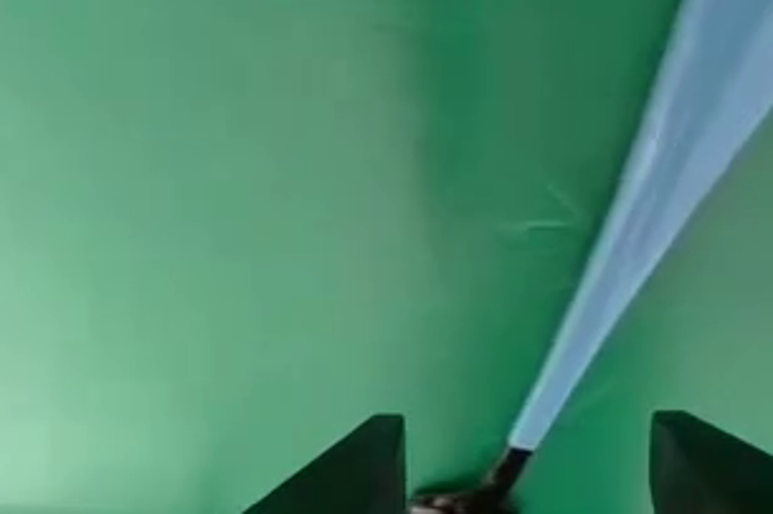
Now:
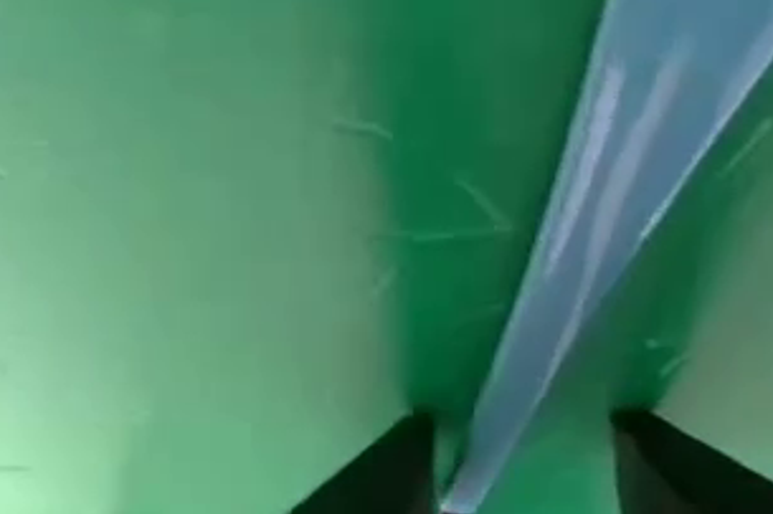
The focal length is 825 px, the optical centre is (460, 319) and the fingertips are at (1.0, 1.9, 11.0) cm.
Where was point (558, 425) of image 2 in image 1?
[606, 378]
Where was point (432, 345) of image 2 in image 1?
[500, 316]
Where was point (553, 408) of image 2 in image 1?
[604, 362]
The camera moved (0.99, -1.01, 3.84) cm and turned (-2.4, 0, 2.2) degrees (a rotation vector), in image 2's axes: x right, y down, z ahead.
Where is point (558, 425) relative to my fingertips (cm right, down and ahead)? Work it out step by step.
Same point in image 1: (606, 378)
Lens distortion: small
With the camera's turn undone = (606, 378) rotated by (2.4, 0, -2.2) degrees = (607, 338)
Disparity in y = 338 - 425 = -87 px
Pixels from centre = 338 - 319 = 19 px
Depth = (focal length × move down - pixels from centre × move ahead) / disparity = (825 × (-1.01) - 19 × 3.84) / (-87) = (-833.25 - 72.96) / (-87) = -906.21 / (-87) = 10.4 cm
Right of the camera = (x - centre x) × depth / focal length = (558 - 460) × 10.4 / 825 = 1.2 cm
Down from the camera = (y - centre y) × depth / focal length = (425 - 319) × 10.4 / 825 = 1.3 cm
Offset = (right, down, depth) - fingertips = (1.2, 1.3, 10.4) - (1.0, 1.9, 11.0) = (0.2, -0.6, -0.6) cm
Between the fingers? yes
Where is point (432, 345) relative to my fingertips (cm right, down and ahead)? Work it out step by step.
Same point in image 1: (500, 316)
Lens distortion: small
With the camera's turn undone = (500, 316) rotated by (2.4, 0, -2.2) degrees = (499, 280)
Disparity in x = 499 - 432 = 67 px
Pixels from centre = 499 - 460 = 39 px
Depth = (focal length × move right - pixels from centre × move ahead) / disparity = (825 × 0.99 - 39 × 3.84) / 67 = (816.75 - 149.76) / 67 = 666.99 / 67 = 10.0 cm
Right of the camera = (x - centre x) × depth / focal length = (432 - 460) × 10.0 / 825 = -0.3 cm
Down from the camera = (y - centre y) × depth / focal length = (345 - 319) × 10.0 / 825 = 0.3 cm
Offset = (right, down, depth) - fingertips = (-0.3, 0.3, 10.0) - (1.0, 1.9, 11.0) = (-1.3, -1.6, -1.0) cm
Between the fingers? no
